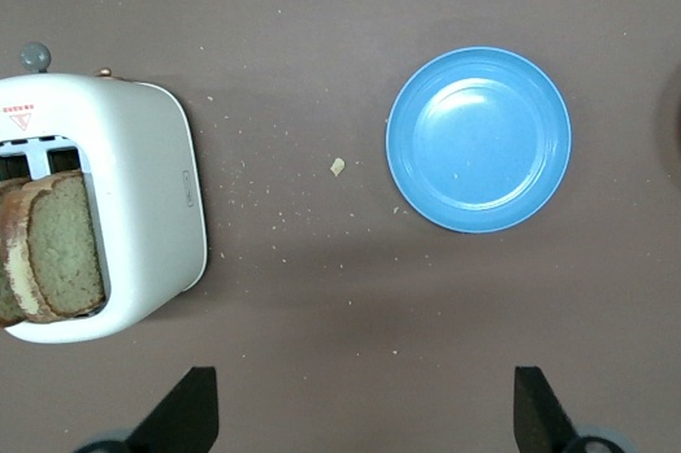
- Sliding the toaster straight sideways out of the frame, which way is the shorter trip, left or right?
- left
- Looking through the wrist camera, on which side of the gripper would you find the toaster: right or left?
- left
